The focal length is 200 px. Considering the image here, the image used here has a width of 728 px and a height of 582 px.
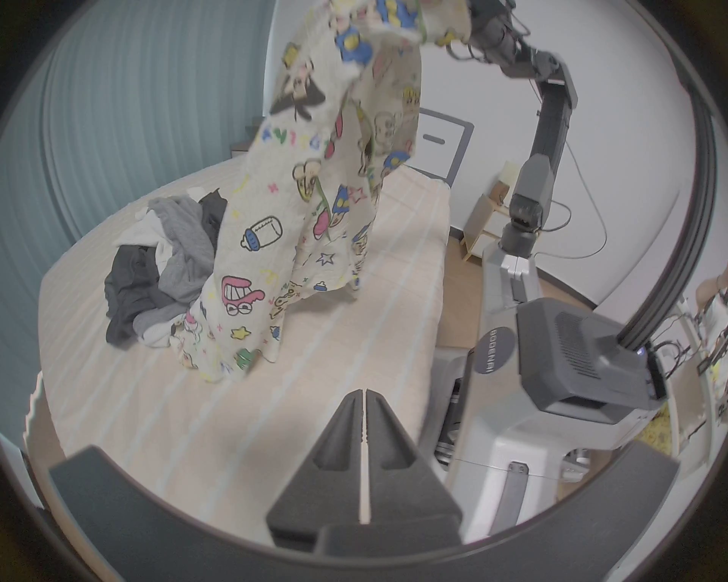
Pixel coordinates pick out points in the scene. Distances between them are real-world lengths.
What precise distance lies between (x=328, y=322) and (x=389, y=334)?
112 millimetres

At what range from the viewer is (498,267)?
39.8cm

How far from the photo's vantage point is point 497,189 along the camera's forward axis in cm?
103.5

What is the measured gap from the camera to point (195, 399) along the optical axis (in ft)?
0.70

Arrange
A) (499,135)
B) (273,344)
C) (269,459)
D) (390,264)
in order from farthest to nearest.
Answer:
1. (499,135)
2. (390,264)
3. (273,344)
4. (269,459)

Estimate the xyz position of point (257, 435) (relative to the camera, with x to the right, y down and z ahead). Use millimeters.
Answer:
(-142, 194, 205)

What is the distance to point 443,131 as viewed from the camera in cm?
98.6

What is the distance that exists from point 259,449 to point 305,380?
11.9cm

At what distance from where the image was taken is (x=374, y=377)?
29.2 cm

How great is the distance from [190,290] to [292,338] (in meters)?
0.19

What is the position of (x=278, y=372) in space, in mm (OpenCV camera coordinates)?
(-129, 124, 271)

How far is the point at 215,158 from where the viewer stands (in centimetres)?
113.9

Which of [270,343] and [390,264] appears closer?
[270,343]

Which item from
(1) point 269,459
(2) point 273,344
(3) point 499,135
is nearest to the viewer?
(1) point 269,459

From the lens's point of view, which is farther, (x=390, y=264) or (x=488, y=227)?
(x=488, y=227)

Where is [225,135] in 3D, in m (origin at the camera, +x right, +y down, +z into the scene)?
(-1.145, -1.293, 1.142)

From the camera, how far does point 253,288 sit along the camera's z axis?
0.17 m

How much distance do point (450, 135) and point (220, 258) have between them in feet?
4.75

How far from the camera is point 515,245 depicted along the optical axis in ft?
1.25

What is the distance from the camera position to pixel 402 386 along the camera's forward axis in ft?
0.96

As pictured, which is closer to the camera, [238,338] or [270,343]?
[238,338]

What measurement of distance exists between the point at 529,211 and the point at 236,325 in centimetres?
54.2

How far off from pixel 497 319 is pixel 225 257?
0.37 metres
